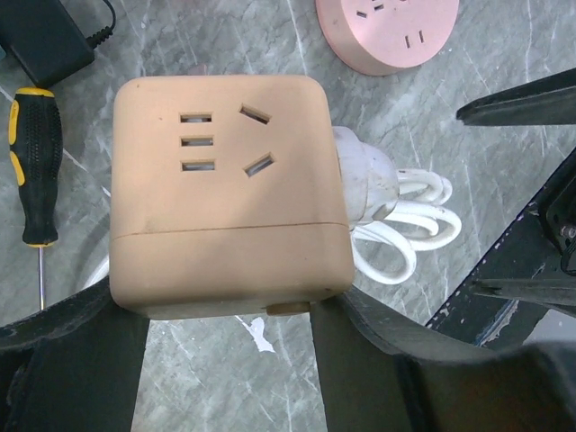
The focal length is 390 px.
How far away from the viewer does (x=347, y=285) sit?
0.300ft

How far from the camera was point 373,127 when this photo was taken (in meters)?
0.30

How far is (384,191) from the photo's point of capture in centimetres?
11.8

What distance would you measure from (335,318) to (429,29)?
9.75 inches

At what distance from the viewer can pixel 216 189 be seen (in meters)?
0.09

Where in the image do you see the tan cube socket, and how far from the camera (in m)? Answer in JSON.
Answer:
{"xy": [225, 172], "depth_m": 0.088}

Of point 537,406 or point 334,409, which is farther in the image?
point 334,409

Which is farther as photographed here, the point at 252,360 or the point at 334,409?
the point at 252,360

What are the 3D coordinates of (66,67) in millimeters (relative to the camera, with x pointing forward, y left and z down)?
(187, 113, -76)

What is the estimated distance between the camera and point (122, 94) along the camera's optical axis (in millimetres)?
91

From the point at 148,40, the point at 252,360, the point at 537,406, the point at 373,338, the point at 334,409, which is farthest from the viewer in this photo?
the point at 252,360

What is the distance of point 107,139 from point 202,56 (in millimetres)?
78

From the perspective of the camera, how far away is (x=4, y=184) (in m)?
0.20

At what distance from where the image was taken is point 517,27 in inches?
14.05

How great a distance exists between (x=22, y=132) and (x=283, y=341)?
0.22m

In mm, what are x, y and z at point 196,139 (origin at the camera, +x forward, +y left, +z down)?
(90, 22, -18)

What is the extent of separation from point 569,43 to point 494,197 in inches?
6.40

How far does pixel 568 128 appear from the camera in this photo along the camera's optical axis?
408 millimetres
